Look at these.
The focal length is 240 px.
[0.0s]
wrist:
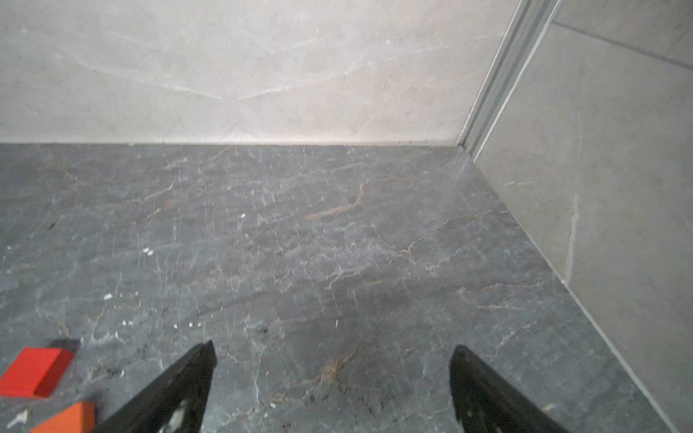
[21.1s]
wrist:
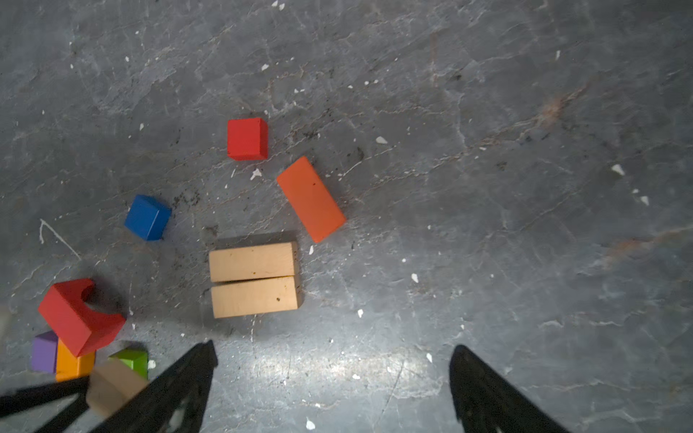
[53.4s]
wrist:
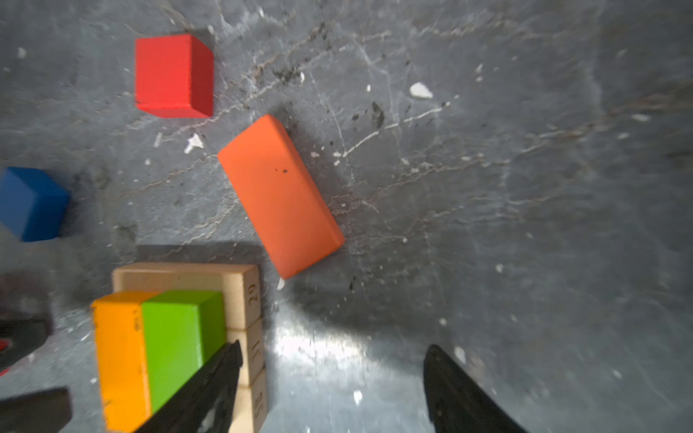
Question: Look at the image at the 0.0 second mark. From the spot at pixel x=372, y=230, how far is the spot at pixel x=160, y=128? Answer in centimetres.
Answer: ~40.9cm

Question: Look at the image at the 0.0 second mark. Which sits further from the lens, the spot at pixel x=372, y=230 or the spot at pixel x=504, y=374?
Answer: the spot at pixel x=372, y=230

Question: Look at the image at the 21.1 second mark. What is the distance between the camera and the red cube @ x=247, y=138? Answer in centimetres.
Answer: ~20.2cm

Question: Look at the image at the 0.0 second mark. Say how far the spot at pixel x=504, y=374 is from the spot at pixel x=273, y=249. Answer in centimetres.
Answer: ~25.1cm

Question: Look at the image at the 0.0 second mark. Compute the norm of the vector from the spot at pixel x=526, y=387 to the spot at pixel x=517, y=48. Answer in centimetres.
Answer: ~42.3cm

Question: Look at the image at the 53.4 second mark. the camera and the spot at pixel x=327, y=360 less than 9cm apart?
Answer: no

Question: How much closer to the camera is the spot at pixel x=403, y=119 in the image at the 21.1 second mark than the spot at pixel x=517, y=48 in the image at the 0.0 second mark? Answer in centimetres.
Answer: 17.3cm

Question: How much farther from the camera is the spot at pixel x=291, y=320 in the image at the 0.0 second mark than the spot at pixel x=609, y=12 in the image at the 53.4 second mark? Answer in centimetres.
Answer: 14.9cm

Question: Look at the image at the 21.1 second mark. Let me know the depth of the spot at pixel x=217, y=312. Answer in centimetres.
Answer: ~20.3cm

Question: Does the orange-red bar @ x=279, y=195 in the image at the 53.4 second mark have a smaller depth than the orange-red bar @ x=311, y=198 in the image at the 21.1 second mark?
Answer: yes

